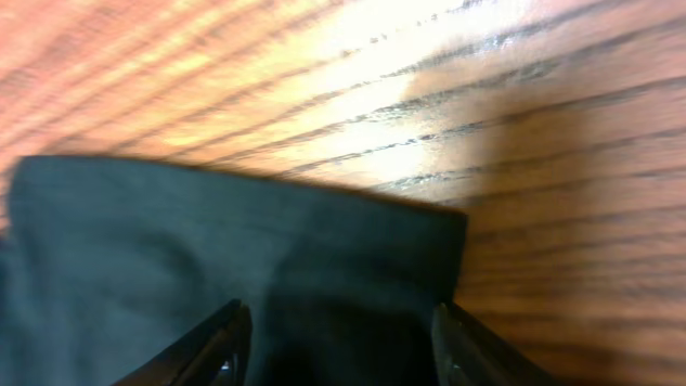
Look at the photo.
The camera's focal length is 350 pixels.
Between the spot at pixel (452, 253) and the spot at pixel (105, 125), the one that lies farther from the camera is the spot at pixel (105, 125).
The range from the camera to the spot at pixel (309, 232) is 4.1 inches.
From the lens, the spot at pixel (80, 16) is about 4.6 inches away.
